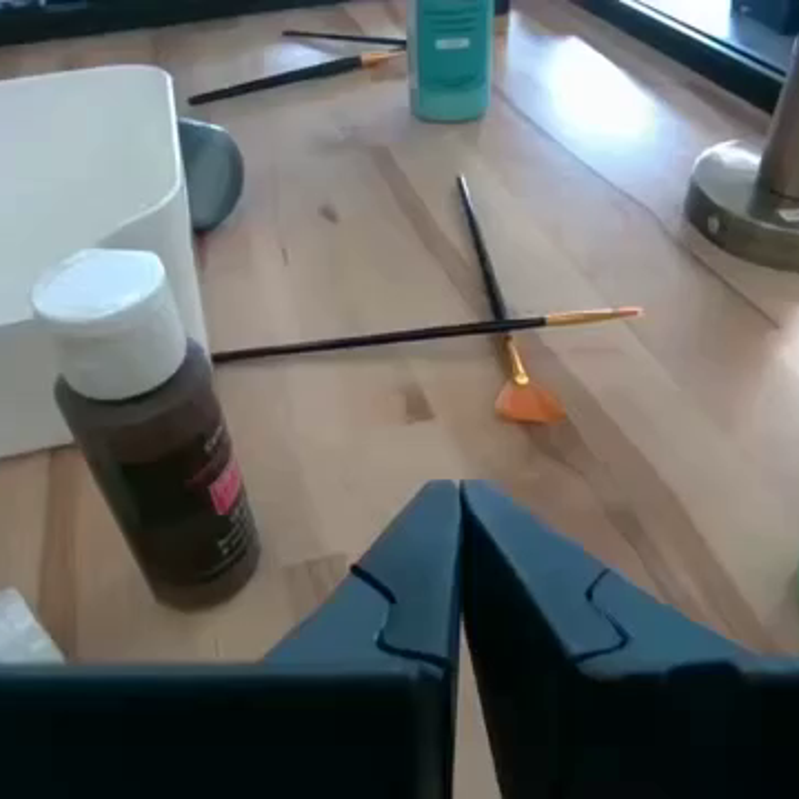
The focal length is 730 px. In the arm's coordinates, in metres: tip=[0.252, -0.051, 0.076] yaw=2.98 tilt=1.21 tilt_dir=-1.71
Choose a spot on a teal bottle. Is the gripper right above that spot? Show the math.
Teal bottle: at (447, 36)
Where the gripper would land: (479, 761)
Gap right in the image ≈ 0.013 m (as if seen from straight overhead; perspective puts the point's pixel left of the landing spot)
Gap up in the image ≈ 0.361 m
Image right, in the arm's axes = (cos(yaw), sin(yaw)) = (cos(2.98), sin(2.98)) = (-0.987, 0.161)
Image up, in the arm's axes = (-sin(yaw), cos(yaw)) = (-0.161, -0.987)
Move = gap right · image right + gap up · image up = 0.013 · (-0.987, 0.161) + 0.361 · (-0.161, -0.987) = (-0.071, -0.354) m
Target = tip + move = (0.252, -0.051) + (-0.071, -0.354) = (0.181, -0.405) m
Distance to move = √((-0.071)² + (-0.354)²) = 0.361 m
Lined up (within 0.02 m)? 0.361 ≥ 0.02, so no
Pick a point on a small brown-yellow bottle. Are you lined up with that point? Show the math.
Small brown-yellow bottle: at (136, 400)
Where the gripper would land: (479, 761)
Gap right in the image ≈ -0.068 m
Gap up in the image ≈ 0.044 m
Image right, in the arm's axes = (cos(yaw), sin(yaw)) = (cos(2.98), sin(2.98)) = (-0.987, 0.161)
Image up, in the arm's axes = (-sin(yaw), cos(yaw)) = (-0.161, -0.987)
Move = gap right · image right + gap up · image up = -0.068 · (-0.987, 0.161) + 0.044 · (-0.161, -0.987) = (0.060, -0.054) m
Target = tip + move = (0.252, -0.051) + (0.060, -0.054) = (0.312, -0.105) m
Distance to move = √(0.060² + (-0.054)²) = 0.081 m
Lined up (within 0.02 m)? 0.081 ≥ 0.02, so no
